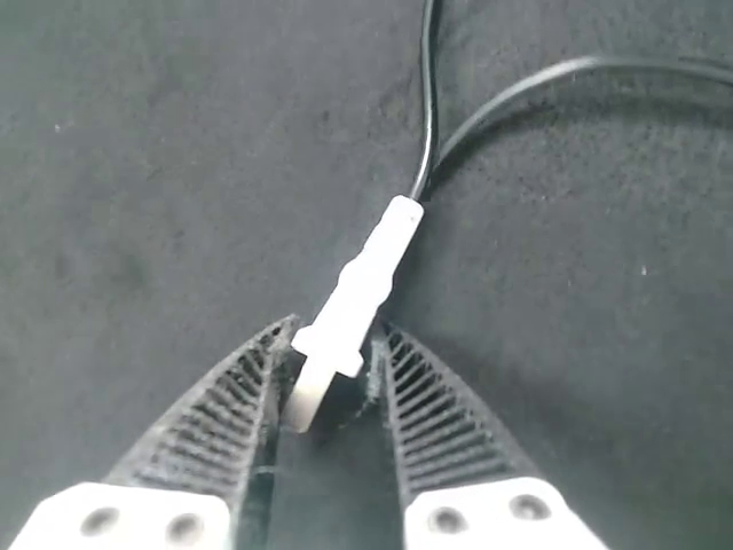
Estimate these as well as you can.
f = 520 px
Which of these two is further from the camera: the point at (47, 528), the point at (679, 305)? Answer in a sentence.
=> Comparing how far the point at (47, 528) and the point at (679, 305) are from the camera, the farther is the point at (679, 305).
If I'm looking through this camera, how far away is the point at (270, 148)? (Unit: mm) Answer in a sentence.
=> The camera sees the point at (270, 148) at a depth of 135 millimeters.
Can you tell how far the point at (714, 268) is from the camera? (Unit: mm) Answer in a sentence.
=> In camera coordinates, the point at (714, 268) has a depth of 120 millimeters.
